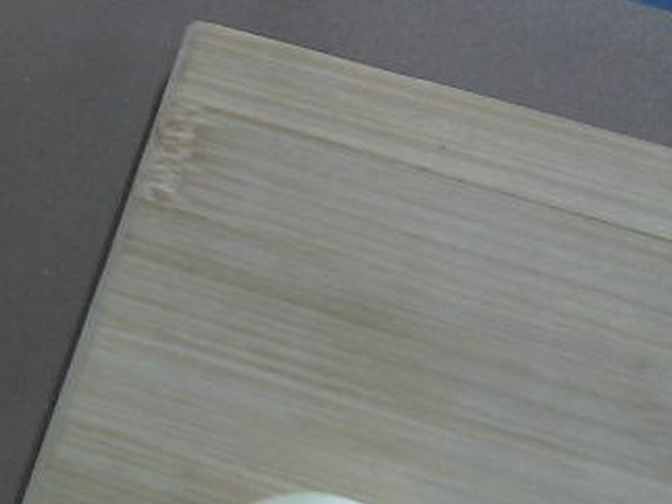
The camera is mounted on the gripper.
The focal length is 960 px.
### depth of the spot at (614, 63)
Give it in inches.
8.8

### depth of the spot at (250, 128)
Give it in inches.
7.8

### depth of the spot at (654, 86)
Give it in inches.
8.8

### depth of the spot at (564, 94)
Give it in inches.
8.7

